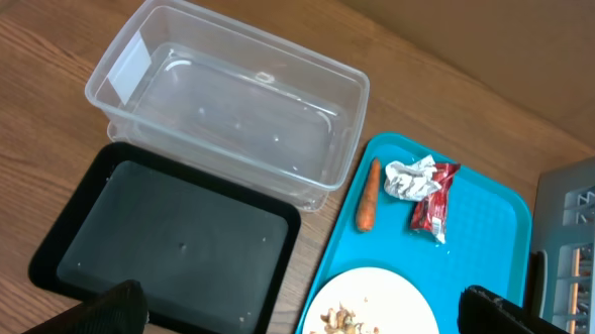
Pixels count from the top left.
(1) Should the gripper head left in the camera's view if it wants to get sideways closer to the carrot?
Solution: No.
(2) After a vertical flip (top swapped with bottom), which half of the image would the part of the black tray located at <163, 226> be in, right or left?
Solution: Left.
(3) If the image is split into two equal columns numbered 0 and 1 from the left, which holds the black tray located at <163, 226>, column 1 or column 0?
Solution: Column 0.
